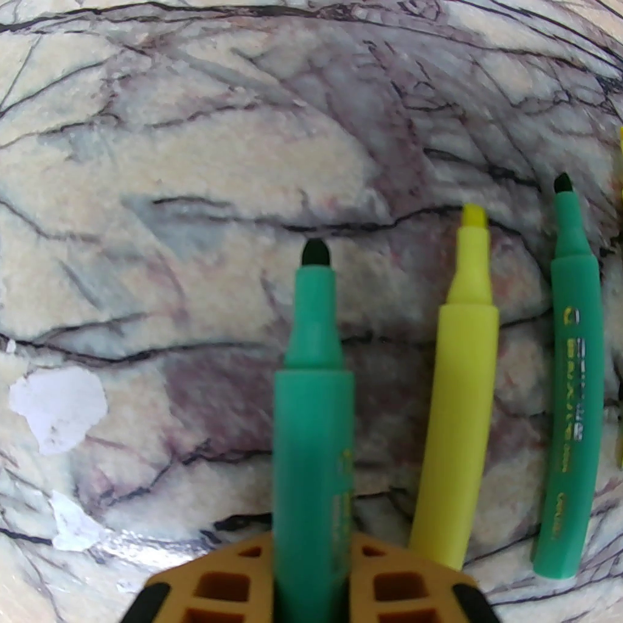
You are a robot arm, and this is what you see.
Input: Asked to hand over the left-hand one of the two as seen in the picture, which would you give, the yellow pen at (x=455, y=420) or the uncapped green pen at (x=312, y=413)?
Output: the uncapped green pen
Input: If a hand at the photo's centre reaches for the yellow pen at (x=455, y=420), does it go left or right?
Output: right
